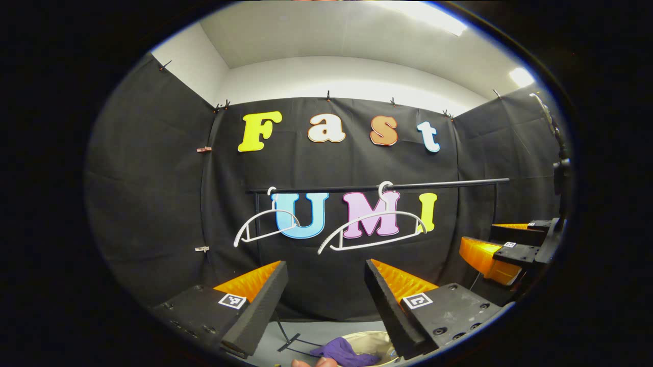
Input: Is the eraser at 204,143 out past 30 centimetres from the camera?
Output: not in the image
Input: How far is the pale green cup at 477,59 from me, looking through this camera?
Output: can't see any pale green cup
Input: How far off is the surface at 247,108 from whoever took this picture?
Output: about 96.8 centimetres
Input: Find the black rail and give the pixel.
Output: 375,188
